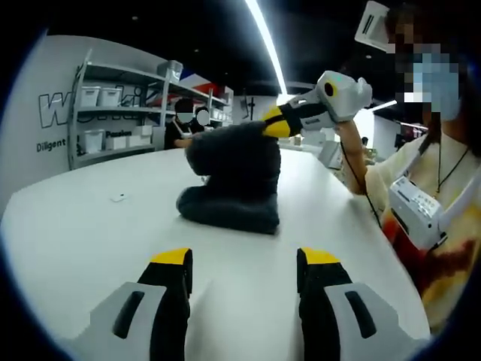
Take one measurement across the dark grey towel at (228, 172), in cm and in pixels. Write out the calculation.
Physical size ≈ 16.7 cm
Edge pixels: (227, 227), (230, 125)
Apparent size = sqrt((230 - 227)^2 + (227 - 125)^2) = 102 px
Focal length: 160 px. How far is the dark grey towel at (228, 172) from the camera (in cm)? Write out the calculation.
Distance from the camera = focal length * physical size / apparent size = 160 * 16.7 / 102 = 26.2 cm
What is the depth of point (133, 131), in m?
2.06
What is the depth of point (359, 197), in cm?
41.9
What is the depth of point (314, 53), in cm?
251.6
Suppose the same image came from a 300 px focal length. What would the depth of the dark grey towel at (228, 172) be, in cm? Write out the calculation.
Distance from the camera = focal length * physical size / apparent size = 300 * 16.7 / 102 = 49.1 cm
